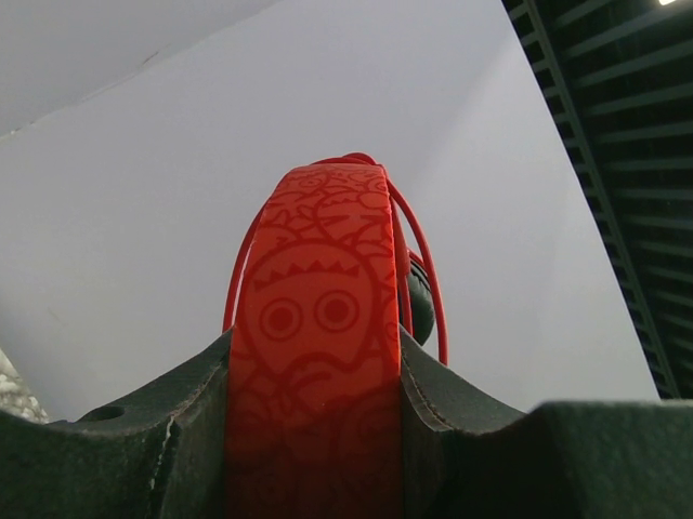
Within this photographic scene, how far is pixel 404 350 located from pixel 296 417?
0.030m

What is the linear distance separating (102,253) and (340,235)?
726 mm

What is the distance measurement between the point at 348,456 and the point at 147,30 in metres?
0.666

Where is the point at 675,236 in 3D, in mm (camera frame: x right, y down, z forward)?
(1544, -109, 2201)

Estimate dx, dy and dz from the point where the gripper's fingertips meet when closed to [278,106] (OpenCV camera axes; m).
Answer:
(-0.096, -0.257, 0.575)

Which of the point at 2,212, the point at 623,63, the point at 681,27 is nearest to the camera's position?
the point at 2,212

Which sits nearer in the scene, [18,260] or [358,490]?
[358,490]

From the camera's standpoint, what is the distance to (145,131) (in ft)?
2.323

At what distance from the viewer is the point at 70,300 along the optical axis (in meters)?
0.731

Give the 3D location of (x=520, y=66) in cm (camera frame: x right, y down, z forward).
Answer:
(27.6, -30.7, 74.8)

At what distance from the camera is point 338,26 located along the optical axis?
715mm

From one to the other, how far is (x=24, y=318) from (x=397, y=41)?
0.728 meters

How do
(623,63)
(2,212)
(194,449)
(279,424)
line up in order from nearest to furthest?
(194,449) < (279,424) < (2,212) < (623,63)

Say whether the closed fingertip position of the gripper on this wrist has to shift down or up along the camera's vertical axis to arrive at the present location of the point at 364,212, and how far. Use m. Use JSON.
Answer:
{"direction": "up", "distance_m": 0.032}

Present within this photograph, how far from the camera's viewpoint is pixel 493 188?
77.3 cm

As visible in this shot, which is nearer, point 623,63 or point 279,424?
point 279,424

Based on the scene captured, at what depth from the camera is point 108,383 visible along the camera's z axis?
2.484ft

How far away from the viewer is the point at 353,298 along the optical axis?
10.2 centimetres

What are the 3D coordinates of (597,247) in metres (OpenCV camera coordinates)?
(0.430, -0.021, 0.805)

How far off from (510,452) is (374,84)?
751 mm

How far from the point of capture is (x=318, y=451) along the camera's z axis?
91 mm

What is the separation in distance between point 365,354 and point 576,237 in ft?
2.635

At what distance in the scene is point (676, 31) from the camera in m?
1.733

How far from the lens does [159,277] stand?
2.439 feet

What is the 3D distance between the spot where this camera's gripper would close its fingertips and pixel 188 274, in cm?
64.7

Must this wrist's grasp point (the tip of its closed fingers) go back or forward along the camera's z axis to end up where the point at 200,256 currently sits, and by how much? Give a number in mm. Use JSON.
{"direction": "forward", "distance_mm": 597}

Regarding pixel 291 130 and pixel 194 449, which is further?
pixel 291 130
